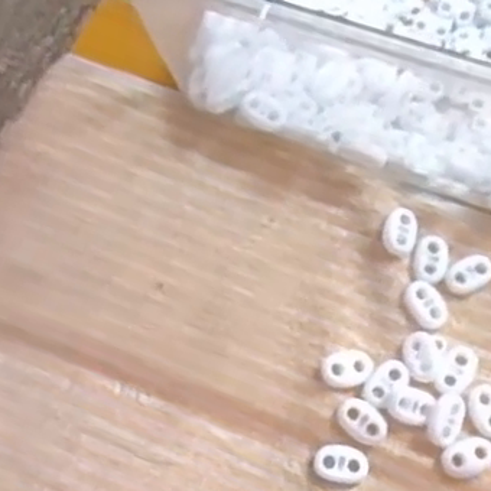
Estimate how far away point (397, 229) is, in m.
0.387
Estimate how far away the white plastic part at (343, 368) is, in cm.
37.5
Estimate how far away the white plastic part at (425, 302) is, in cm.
38.4
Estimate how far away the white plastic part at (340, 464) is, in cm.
36.4
